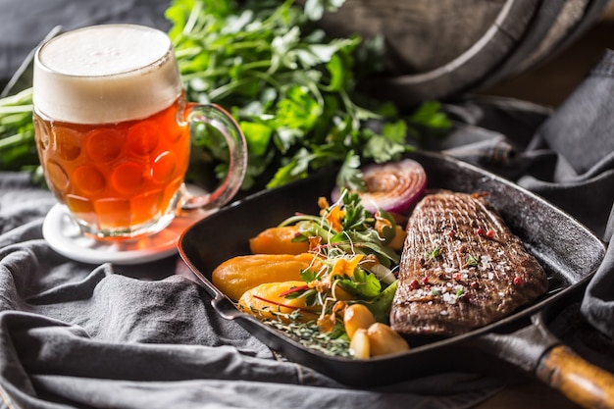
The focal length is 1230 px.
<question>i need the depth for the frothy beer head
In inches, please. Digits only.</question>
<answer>32.0</answer>
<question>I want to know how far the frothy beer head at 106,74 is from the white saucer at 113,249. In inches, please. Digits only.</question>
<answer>5.0</answer>
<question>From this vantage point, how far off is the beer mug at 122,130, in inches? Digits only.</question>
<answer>32.4</answer>
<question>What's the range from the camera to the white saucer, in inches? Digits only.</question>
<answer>34.0</answer>
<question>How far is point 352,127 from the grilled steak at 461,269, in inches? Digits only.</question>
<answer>8.4</answer>
